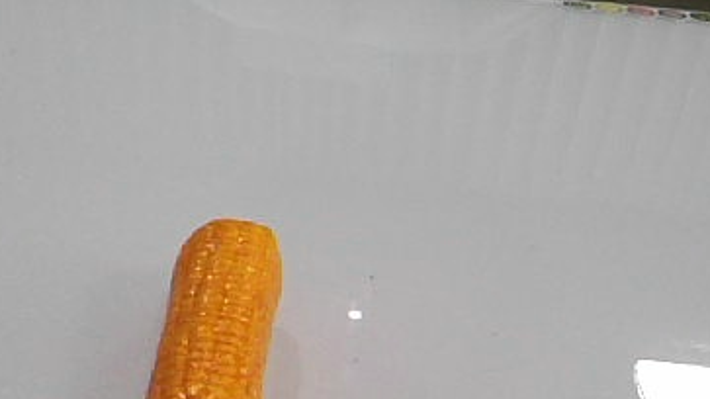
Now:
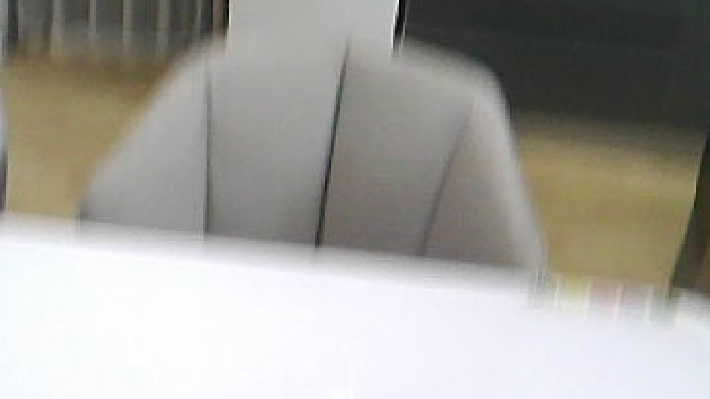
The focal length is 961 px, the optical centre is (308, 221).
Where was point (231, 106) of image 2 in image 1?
out of view
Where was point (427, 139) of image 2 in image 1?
out of view
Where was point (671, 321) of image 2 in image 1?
out of view
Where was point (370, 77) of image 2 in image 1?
out of view
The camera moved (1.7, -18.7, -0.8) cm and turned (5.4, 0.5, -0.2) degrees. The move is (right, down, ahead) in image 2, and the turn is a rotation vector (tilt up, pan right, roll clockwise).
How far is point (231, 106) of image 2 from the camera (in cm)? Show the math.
Same point in image 1: out of view, so can't triangulate
Estimated depth ≈ 105.6 cm
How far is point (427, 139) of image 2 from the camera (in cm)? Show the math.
Same point in image 1: out of view, so can't triangulate
Estimated depth ≈ 104.1 cm
